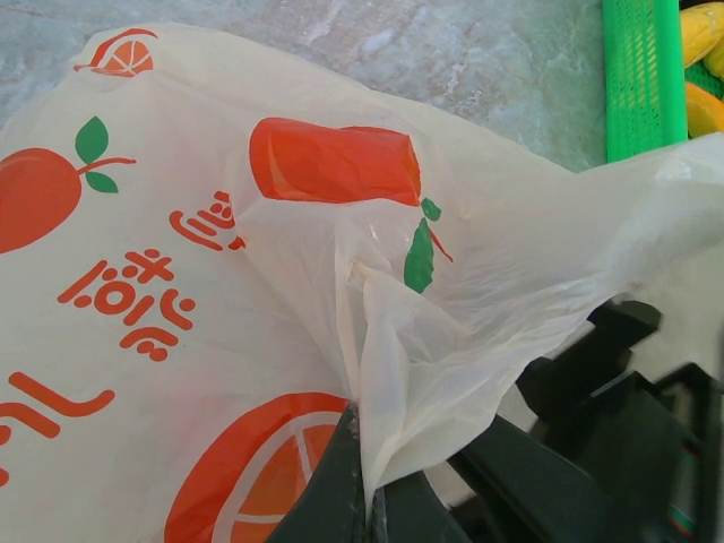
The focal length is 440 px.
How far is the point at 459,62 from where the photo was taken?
0.371 meters

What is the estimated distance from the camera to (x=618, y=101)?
1.205ft

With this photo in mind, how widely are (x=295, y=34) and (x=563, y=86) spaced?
238 millimetres

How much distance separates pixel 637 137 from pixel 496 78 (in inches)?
4.78

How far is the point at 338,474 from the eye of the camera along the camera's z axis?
0.212 feet

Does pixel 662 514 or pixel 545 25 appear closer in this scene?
pixel 662 514

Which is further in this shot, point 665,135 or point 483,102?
point 483,102

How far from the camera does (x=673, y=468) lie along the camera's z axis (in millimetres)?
112

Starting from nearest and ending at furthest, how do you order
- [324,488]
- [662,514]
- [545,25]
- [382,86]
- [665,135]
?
[324,488] < [662,514] < [665,135] < [382,86] < [545,25]

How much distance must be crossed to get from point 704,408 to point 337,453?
135mm

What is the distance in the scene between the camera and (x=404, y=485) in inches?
2.41

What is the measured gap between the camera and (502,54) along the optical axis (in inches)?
15.18

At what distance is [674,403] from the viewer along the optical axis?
14.5 centimetres

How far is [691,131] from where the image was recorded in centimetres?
39.1

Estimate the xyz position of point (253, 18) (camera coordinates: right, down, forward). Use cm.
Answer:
(-8.1, -19.5, 33.5)

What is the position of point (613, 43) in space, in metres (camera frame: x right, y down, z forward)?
(0.225, -0.204, 0.389)

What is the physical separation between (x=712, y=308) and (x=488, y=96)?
0.251m
